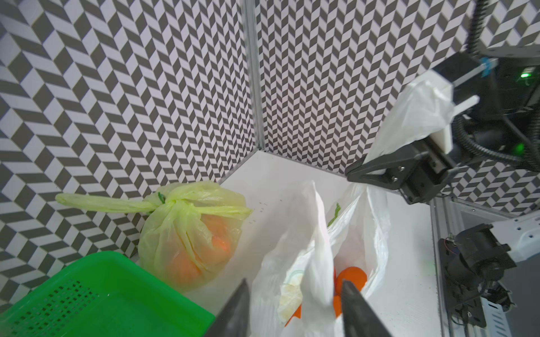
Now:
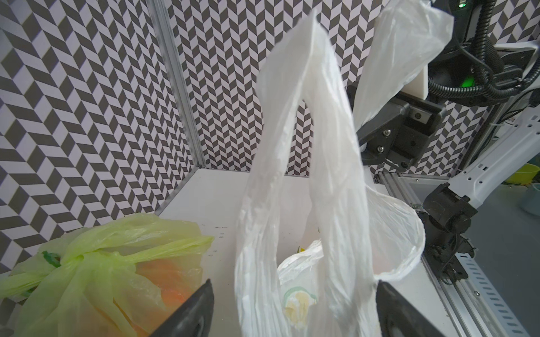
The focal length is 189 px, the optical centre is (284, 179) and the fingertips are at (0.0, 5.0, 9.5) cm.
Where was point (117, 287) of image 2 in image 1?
[189, 225]
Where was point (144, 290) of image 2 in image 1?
[202, 232]
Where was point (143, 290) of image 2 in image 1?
[202, 231]
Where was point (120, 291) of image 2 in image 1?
[190, 228]
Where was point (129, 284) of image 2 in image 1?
[195, 226]
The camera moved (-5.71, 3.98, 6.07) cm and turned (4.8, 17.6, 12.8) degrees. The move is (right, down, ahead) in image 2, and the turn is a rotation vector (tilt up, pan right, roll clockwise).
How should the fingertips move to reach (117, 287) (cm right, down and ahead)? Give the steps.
In image 1: (189, 225)
Lens distortion: small
Without the rotation = (189, 225) rotated by (-4.8, -17.6, -12.8) degrees = (115, 289)
Disparity in x = 115 - 117 = -2 px, too small to triangulate
Depth by eye ≈ 23.0 cm
Right of the camera ≈ -20.6 cm
Down from the camera ≈ 12.3 cm
From the fingertips = (right, down, depth) - fingertips = (-20.6, 12.3, 23.0) - (0.0, 5.0, 9.5) = (-20.6, 7.3, 13.5) cm
Between the fingers? no
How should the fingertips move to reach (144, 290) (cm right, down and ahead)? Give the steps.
In image 1: (202, 232)
Lens distortion: small
Without the rotation = (202, 232) rotated by (-4.8, -17.6, -12.8) degrees = (136, 291)
Disparity in x = 136 - 144 = -8 px, too small to triangulate
Depth by eye ≈ 24.7 cm
Right of the camera ≈ -18.6 cm
Down from the camera ≈ 13.6 cm
From the fingertips = (right, down, depth) - fingertips = (-18.6, 13.6, 24.7) - (0.0, 5.0, 9.5) = (-18.6, 8.6, 15.2) cm
Between the fingers? no
